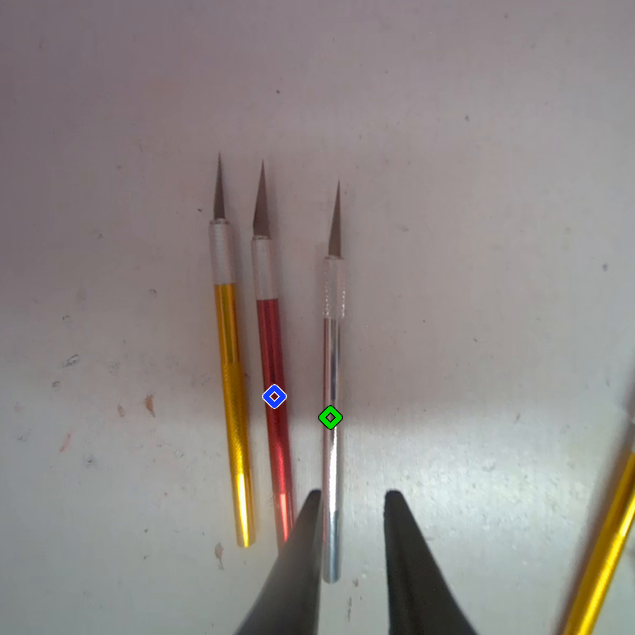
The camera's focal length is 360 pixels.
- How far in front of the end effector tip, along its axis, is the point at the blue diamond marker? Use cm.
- 4.1 centimetres
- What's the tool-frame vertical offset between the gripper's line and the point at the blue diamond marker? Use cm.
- up by 0.4 centimetres
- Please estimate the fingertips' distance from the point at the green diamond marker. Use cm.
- 4.1 centimetres
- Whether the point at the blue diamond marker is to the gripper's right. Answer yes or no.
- no
